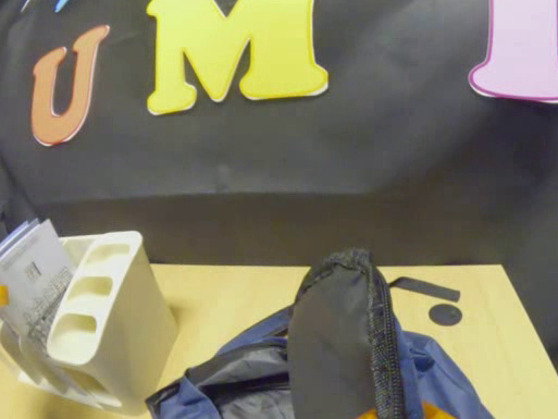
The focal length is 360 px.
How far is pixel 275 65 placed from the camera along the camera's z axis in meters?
0.565

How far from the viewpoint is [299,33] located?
1.732 feet

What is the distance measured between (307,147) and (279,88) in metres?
0.127

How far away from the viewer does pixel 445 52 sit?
462 mm

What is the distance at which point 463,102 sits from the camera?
1.585 ft

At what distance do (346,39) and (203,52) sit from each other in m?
0.256

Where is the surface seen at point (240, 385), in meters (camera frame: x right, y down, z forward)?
(-0.065, 0.248, 0.414)

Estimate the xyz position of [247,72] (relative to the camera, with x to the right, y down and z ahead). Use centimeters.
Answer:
(-7.2, -26.8, 58.6)

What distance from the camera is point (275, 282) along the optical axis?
700 mm

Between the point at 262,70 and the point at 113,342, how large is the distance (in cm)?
50.7

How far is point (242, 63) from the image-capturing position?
1.912 feet

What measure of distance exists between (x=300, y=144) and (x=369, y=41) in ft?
0.726

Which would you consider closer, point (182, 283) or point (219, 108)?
point (219, 108)

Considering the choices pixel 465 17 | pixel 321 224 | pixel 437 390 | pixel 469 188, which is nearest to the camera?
pixel 437 390

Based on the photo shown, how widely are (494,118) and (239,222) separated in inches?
19.86

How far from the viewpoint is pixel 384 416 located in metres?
0.098

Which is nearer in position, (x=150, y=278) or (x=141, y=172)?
(x=150, y=278)

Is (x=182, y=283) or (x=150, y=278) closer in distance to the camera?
(x=150, y=278)

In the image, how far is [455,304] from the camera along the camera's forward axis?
0.529 metres

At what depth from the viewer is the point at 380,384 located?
0.111 metres

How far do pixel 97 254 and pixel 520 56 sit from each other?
0.729 meters

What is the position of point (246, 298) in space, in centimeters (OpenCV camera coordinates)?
(-6.7, 18.4, 66.4)

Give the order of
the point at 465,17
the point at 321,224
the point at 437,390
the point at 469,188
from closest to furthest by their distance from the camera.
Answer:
the point at 437,390 < the point at 465,17 < the point at 469,188 < the point at 321,224
